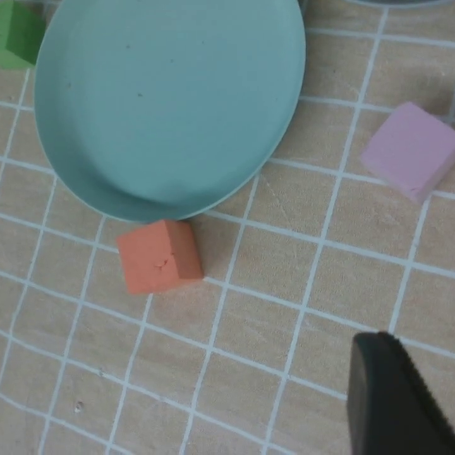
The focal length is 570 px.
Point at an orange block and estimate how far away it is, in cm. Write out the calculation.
Location: (160, 256)
Opposite edges: (122, 267), (197, 246)
Span in pixels = sqrt((197 - 122)**2 + (267 - 246)**2) = 78 px
Real span ~ 4.7 cm
Distance = focal length * real span / span in pixels = 570 * 4.7 / 78 = 34.3 cm
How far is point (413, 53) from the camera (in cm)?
31.7
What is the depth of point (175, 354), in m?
0.356
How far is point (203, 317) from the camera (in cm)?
35.1
